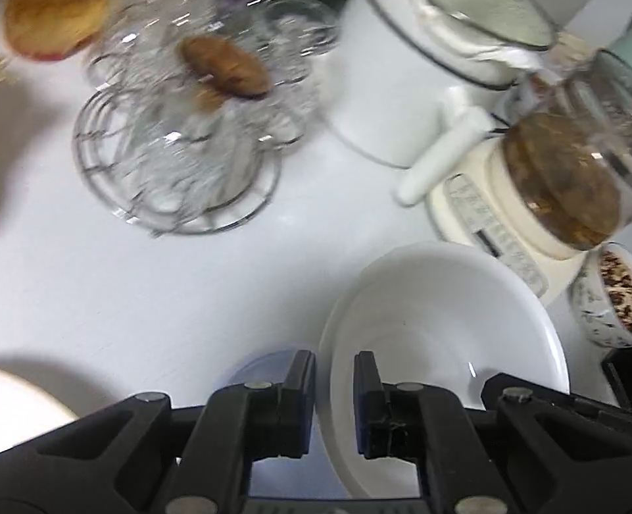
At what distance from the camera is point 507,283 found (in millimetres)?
196

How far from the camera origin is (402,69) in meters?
0.38

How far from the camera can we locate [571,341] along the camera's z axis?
47.3cm

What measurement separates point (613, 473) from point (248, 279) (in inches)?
12.13

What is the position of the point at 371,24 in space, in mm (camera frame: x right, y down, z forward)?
(44, -192, 373)

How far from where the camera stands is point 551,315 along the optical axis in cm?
47.6

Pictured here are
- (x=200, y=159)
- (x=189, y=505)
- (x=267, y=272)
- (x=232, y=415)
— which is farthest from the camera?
(x=267, y=272)

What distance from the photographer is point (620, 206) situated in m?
0.39

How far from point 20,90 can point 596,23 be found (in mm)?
1012

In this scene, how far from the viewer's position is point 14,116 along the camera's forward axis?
0.33 meters

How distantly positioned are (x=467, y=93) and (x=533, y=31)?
81mm

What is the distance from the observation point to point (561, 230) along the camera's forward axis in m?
0.43

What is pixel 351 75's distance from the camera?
1.349ft

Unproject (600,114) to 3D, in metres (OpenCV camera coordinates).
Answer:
(0.237, -0.119, 0.352)

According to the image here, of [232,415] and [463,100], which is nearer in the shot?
[232,415]

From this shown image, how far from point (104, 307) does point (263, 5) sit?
0.23m

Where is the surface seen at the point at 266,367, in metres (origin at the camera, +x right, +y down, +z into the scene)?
(-0.033, 0.074, 0.326)

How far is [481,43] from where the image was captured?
337mm

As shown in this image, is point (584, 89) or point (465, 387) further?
point (584, 89)

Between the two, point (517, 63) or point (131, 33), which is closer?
point (131, 33)

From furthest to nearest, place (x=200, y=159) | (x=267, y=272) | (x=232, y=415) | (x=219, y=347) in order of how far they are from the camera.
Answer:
(x=267, y=272), (x=219, y=347), (x=200, y=159), (x=232, y=415)

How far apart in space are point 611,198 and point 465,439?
1.287 feet

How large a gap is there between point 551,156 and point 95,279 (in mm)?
387
